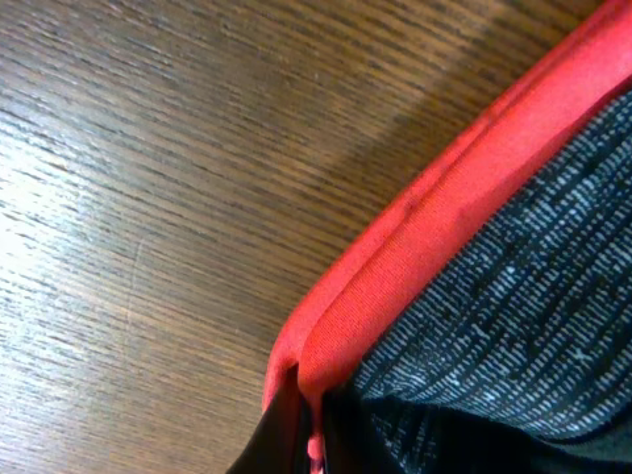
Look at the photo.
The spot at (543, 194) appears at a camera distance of 0.072m.
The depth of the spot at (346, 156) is 0.076m.
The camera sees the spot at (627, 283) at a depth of 0.078m.
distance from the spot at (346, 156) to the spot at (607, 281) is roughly 0.053m
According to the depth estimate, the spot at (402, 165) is 0.075m from the camera.
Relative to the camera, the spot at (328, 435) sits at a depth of 0.065m.
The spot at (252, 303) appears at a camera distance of 0.093m.
